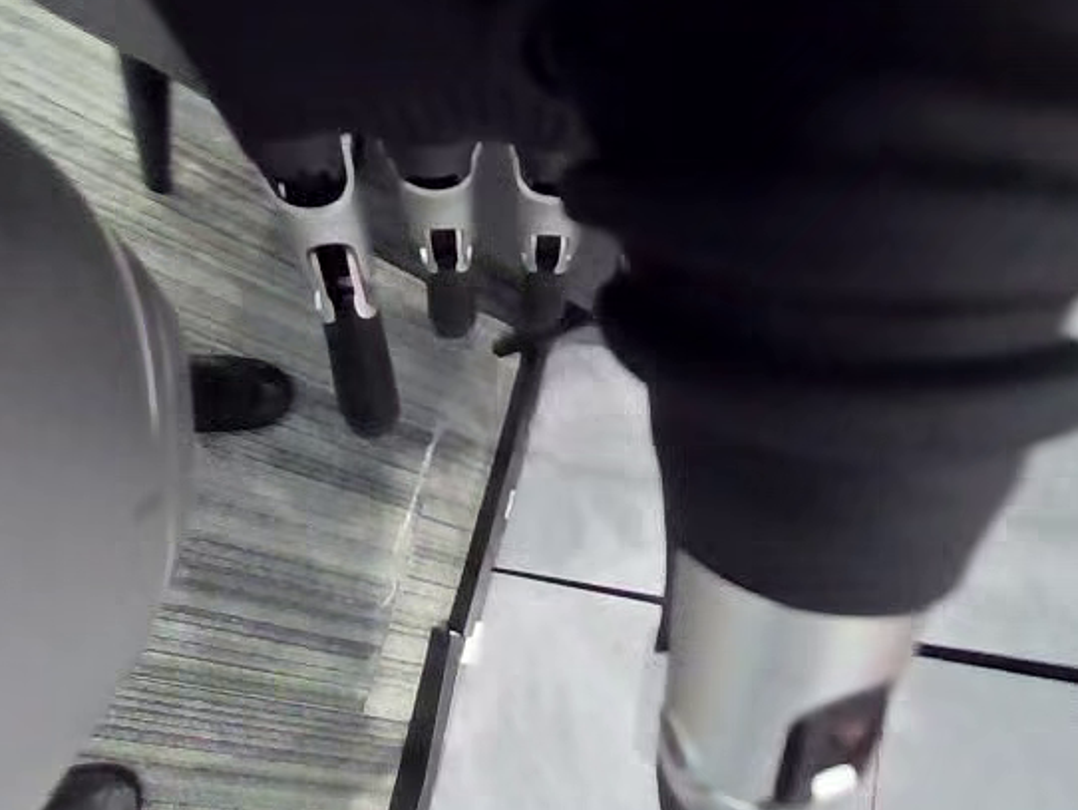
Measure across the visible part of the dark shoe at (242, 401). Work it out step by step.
Actual span ≈ 6.8 cm
Edge pixels: (240, 357), (244, 428)
Span in the image = sqrt((244 - 240)^2 + (428 - 357)^2) = 71 px
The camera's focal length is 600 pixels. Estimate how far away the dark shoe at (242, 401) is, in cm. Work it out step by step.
Distance = focal length * actual span / span in the image = 600 * 6.8 / 71 = 57.5 cm
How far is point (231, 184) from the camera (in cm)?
59.5
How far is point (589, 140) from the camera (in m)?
0.07
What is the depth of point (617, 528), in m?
0.55
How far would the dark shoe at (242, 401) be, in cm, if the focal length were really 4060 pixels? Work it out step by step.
Distance = focal length * actual span / span in the image = 4060 * 6.8 / 71 = 388.8 cm
